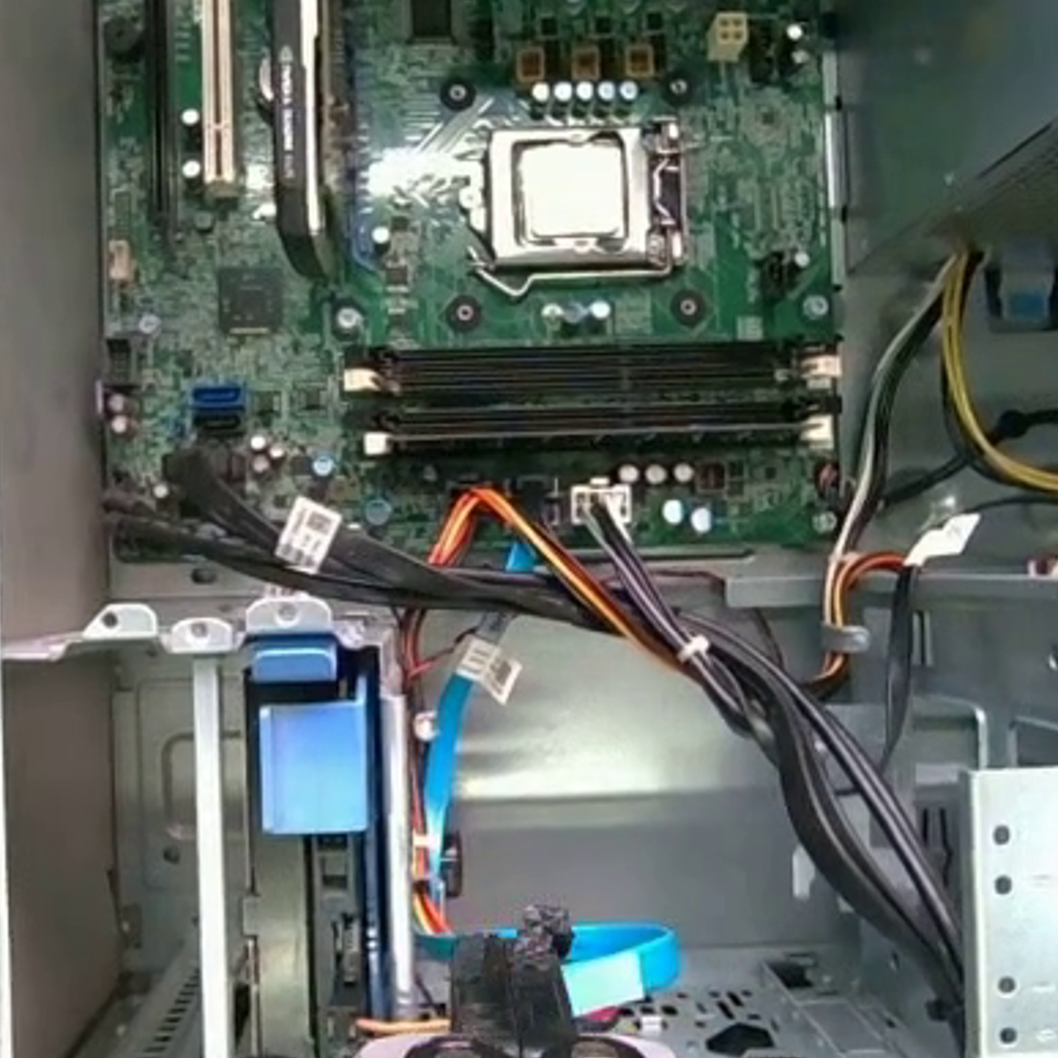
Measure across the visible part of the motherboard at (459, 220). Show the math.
True span ≈ 24.3 cm
Edges: (105, 220), (826, 220)
Span in the image = 826 - 105 = 721 px
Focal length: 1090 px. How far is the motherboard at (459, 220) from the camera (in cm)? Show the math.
Depth = focal length * true span / span in the image = 1090 * 24.3 / 721 = 36.7 cm
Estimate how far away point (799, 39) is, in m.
0.36
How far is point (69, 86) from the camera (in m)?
0.33
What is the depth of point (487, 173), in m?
0.36
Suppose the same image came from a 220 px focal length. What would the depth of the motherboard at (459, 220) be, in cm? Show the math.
Depth = focal length * true span / span in the image = 220 * 24.3 / 721 = 7.4 cm
